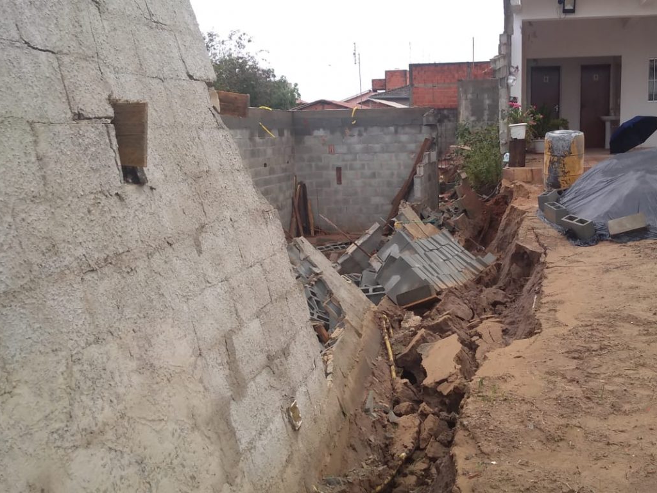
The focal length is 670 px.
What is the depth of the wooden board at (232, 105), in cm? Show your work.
Opposite edges: (218, 103), (249, 103)
Real size ≈ 21.8 cm
Apparent size = 249 − 218 = 31 px
Depth = focal length × real size ÷ apparent size = 670 × 21.8 ÷ 31 = 471.2 cm
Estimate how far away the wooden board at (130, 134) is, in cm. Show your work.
Opposite edges: (129, 101), (129, 167)
Real size ≈ 27.7 cm
Apparent size = 167 − 101 = 66 px
Depth = focal length × real size ÷ apparent size = 670 × 27.7 ÷ 66 = 281.2 cm
